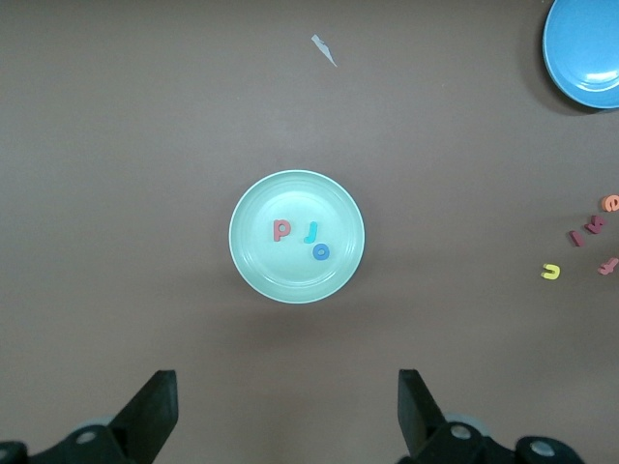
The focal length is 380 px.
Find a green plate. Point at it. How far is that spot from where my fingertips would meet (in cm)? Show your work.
Where the fingertips would meet: at (289, 377), depth ≈ 16.4 cm
Green plate: at (297, 234), depth ≈ 56.3 cm
Forward = object depth - fingertip depth = 56.3 - 16.4 = 39.9 cm
Right of the fingertips ≈ -1.2 cm
Down from the fingertips ≈ -6.5 cm
Distance = sqrt(forward^2 + right^2 + down^2) = sqrt(39.9^2 + (-1.2)^2 + (-6.5)^2) = 40.4 cm
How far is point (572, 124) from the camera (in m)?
0.566
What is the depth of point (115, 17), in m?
0.524
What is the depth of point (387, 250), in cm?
58.0
